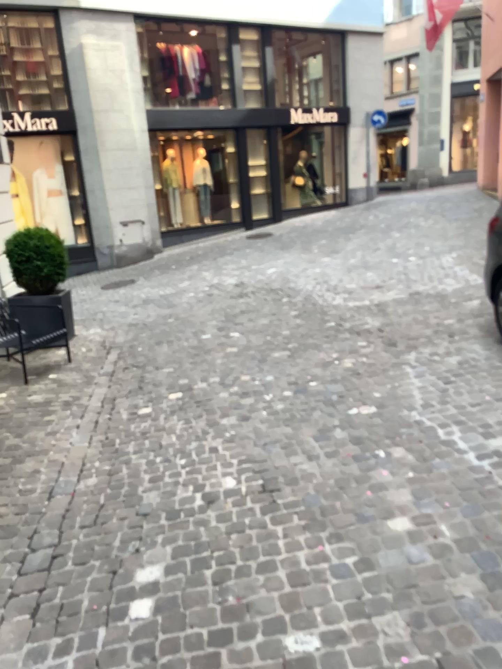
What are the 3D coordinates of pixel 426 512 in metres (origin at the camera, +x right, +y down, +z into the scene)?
(0.78, 0.82, 2.41)

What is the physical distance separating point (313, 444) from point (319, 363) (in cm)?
148

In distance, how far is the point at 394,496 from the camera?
257 cm

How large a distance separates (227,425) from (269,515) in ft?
3.65

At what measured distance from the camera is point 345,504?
8.43 ft

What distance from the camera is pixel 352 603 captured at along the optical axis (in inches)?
77.3

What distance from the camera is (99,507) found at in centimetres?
288

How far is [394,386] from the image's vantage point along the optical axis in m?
3.91

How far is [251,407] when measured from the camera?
3898 millimetres

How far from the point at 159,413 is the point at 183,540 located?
1670 millimetres

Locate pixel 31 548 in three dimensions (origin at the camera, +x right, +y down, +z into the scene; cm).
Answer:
(-103, 105, 259)

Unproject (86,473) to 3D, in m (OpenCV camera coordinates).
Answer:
(-0.98, 0.87, 3.28)

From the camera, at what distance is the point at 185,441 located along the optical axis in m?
3.51

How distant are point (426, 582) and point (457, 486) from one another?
0.68 meters

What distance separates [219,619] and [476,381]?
100.0 inches

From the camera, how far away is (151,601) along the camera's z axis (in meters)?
2.12

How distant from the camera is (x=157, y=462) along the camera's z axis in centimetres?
328

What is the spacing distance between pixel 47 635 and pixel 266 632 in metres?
0.83
